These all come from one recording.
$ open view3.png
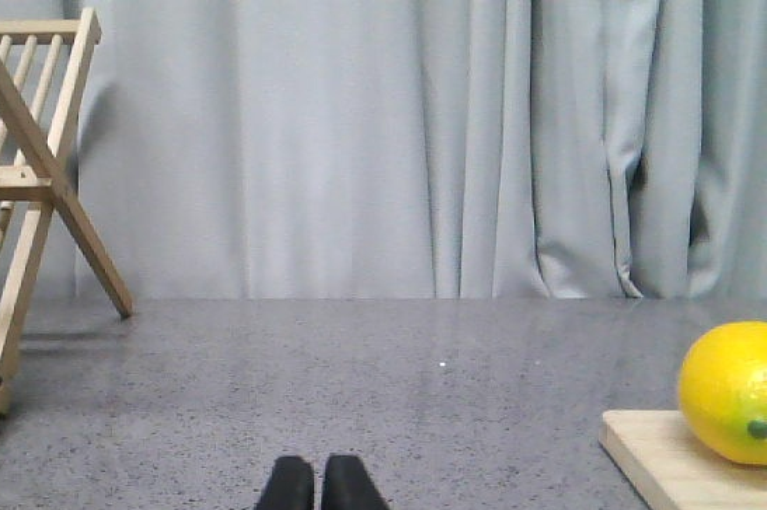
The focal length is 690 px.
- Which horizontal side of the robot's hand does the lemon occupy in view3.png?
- right
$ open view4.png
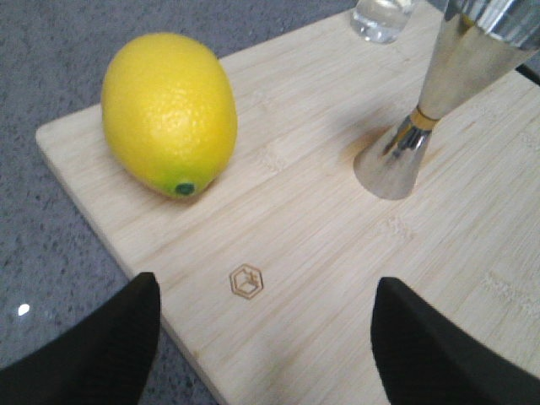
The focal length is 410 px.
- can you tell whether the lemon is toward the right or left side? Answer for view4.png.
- left
